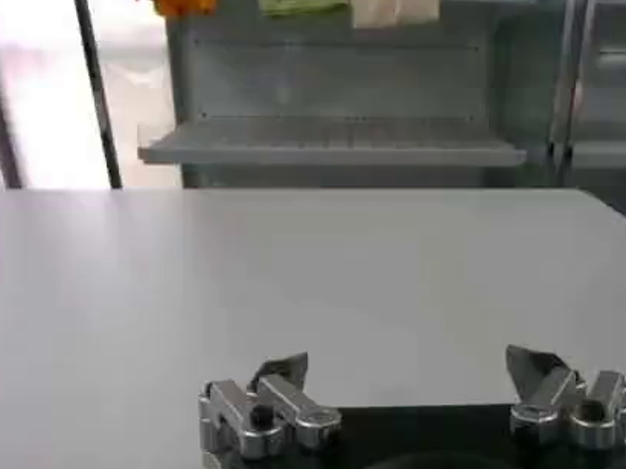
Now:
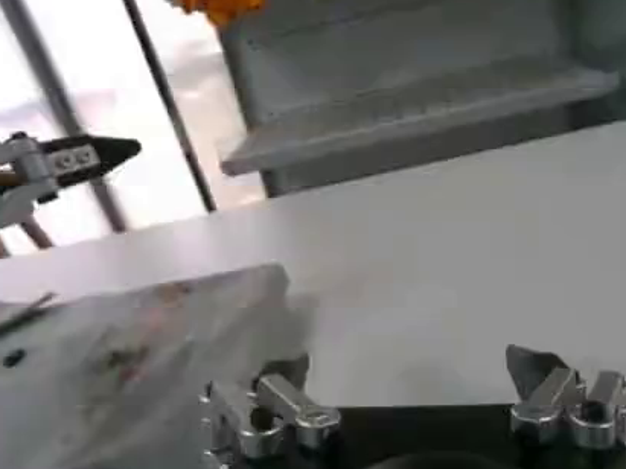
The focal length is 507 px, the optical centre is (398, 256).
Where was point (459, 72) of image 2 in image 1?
[392, 118]
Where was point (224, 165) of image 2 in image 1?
[143, 151]
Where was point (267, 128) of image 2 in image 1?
[197, 127]
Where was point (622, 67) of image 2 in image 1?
[530, 148]
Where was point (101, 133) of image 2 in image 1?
[20, 91]
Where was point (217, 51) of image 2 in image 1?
[162, 42]
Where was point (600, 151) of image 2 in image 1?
[472, 210]
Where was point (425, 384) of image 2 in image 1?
[243, 364]
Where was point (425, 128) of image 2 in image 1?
[346, 161]
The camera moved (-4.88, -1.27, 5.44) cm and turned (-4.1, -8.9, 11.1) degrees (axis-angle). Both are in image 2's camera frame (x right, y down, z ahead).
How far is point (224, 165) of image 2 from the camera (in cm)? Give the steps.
Same point in image 1: (143, 151)
Lens distortion: small
Corrected for the turn = (143, 151) rotated by (4.1, 8.9, -11.1) degrees = (215, 162)
Disparity in x = 215 - 224 = -9 px, too small to triangulate
Depth by eye ≈ 115.8 cm
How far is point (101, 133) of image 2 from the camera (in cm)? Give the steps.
Same point in image 1: (20, 91)
Lens distortion: too large to triangulate
Depth by eye ≈ 175.5 cm
